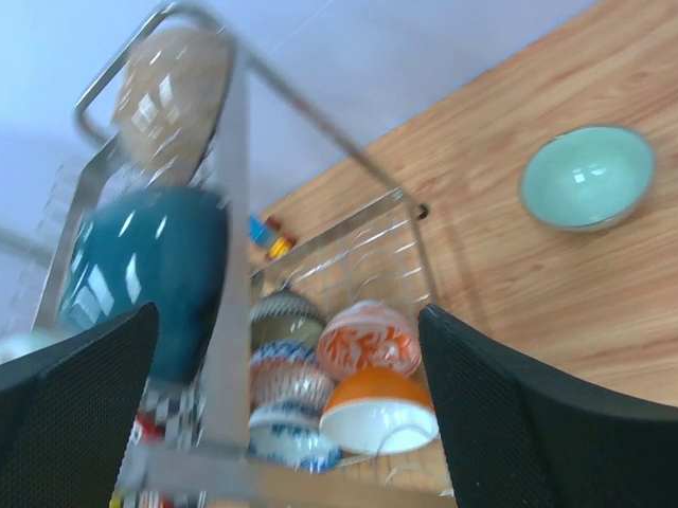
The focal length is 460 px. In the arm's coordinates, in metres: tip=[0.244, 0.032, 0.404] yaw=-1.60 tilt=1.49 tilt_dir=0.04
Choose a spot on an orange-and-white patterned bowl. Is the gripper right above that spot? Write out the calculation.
Orange-and-white patterned bowl: at (370, 339)
Where the gripper would land: (591, 467)
Error right in the image ≈ -0.178 m
Error up in the image ≈ 0.152 m
Image right, in the arm's axes = (cos(yaw), sin(yaw)) = (cos(-1.60), sin(-1.60)) = (-0.029, -1.000)
Image up, in the arm's axes = (-sin(yaw), cos(yaw)) = (1.000, -0.029)
Move = error right × image right + error up × image up = -0.178 × (-0.029, -1.000) + 0.152 × (1.000, -0.029) = (0.157, 0.174) m
New position = tip + move = (0.244, 0.032) + (0.157, 0.174) = (0.401, 0.206) m
Distance to move = √(0.157² + 0.174²) = 0.234 m
Lined up (within 0.02 m)? 0.234 ≥ 0.02, so no
